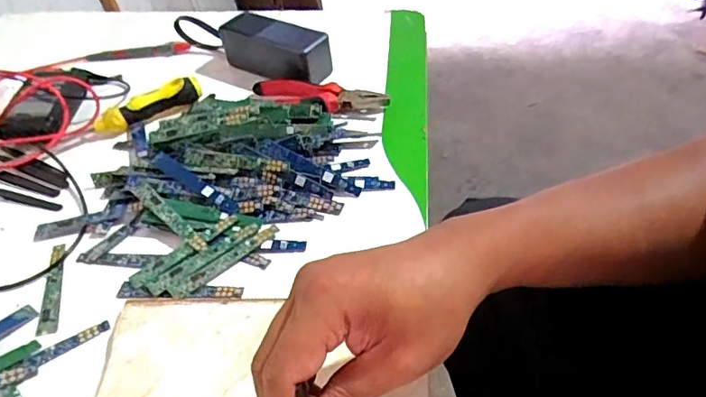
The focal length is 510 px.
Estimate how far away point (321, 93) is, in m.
0.567
